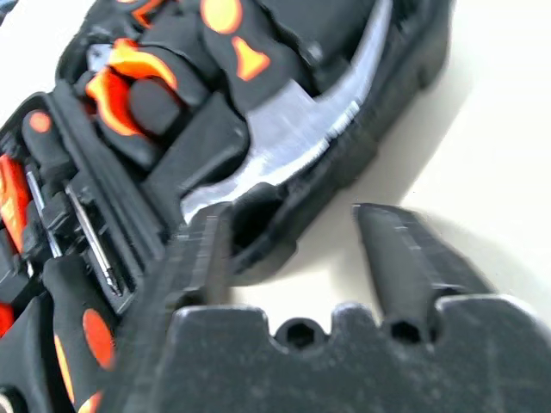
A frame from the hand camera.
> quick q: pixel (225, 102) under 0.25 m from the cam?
Yes.
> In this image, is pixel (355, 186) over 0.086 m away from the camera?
Yes.
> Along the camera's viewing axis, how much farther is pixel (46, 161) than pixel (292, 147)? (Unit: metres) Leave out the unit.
0.071
